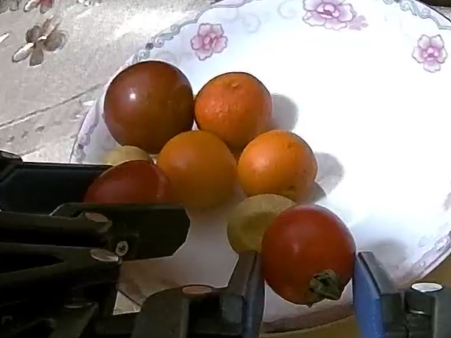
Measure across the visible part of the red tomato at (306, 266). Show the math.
Real size ≈ 2.5 cm
Edge pixels: (302, 304), (313, 206)
Size in the image = sqrt((313 - 302)^2 + (304 - 206)^2) = 99 px
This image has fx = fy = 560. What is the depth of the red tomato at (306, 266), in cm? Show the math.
Depth = focal length * real size / size in the image = 560 * 2.5 / 99 = 14.1 cm
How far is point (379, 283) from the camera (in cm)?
11.0
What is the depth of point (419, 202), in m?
0.21
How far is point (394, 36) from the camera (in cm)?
25.7
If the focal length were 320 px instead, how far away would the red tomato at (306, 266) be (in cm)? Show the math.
Depth = focal length * real size / size in the image = 320 * 2.5 / 99 = 8.1 cm
